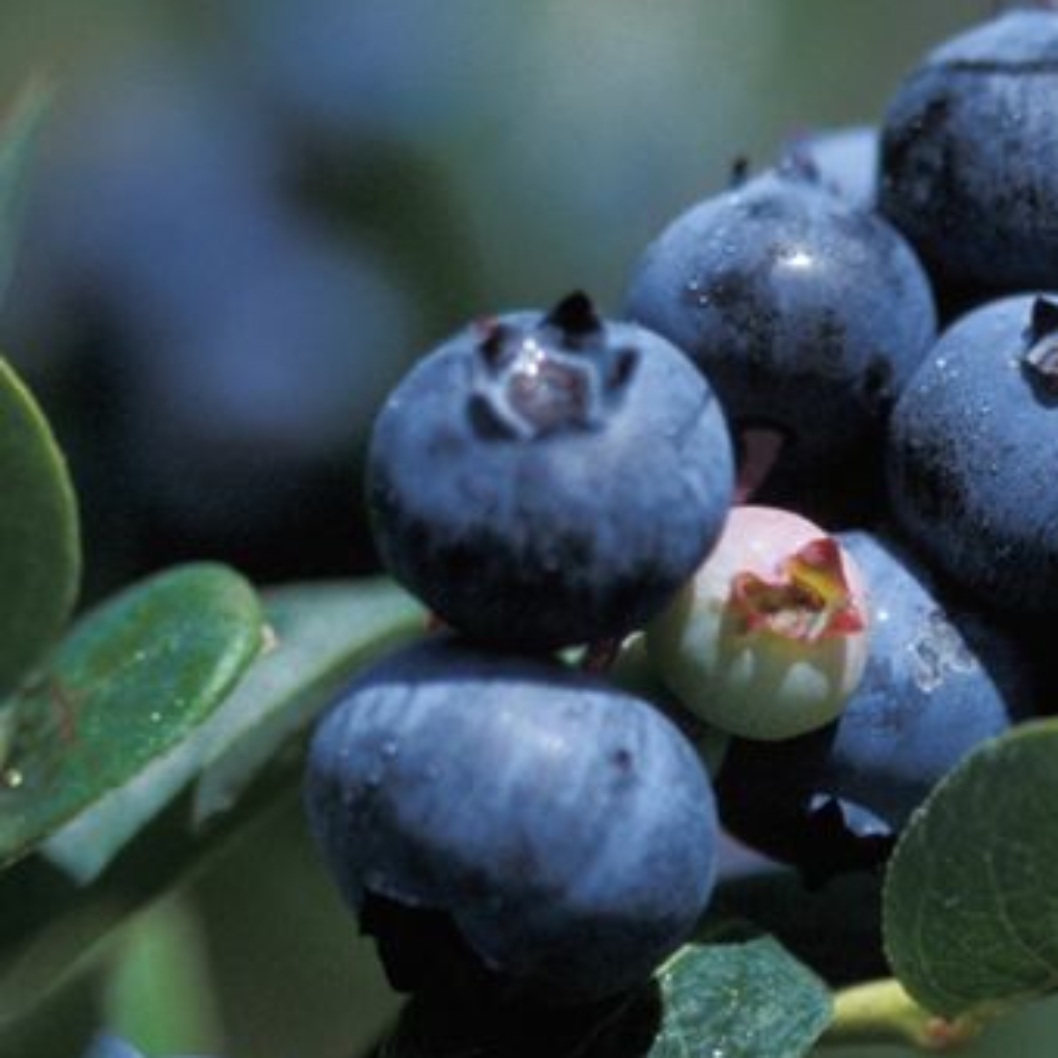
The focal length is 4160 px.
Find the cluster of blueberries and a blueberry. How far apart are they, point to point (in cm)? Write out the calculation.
Cluster of blueberries: at (838, 511), depth ≈ 16.9 cm
Blueberry: at (511, 826), depth ≈ 14.4 cm
Difference across the image ≈ 1.6 cm
Depth difference = 16.9 − 14.4 = 2.5 cm
Distance = √(difference across the image² + depth difference²) = √(1.6² + 2.5²) = 3.0 cm
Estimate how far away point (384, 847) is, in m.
0.14
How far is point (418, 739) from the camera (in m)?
0.14
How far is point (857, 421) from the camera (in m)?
0.17
